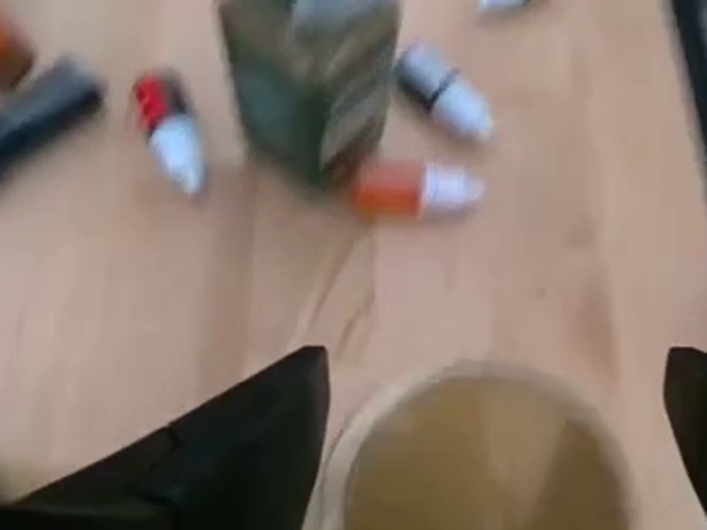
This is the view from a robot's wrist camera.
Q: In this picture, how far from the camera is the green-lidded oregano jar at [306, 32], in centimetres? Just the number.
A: 18
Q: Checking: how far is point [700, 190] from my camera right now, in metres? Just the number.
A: 0.27
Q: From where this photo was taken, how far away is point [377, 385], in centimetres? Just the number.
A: 23
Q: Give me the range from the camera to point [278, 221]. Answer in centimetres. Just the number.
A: 25
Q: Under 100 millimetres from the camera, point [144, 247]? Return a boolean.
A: False
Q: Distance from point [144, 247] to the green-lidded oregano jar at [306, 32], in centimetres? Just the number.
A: 11
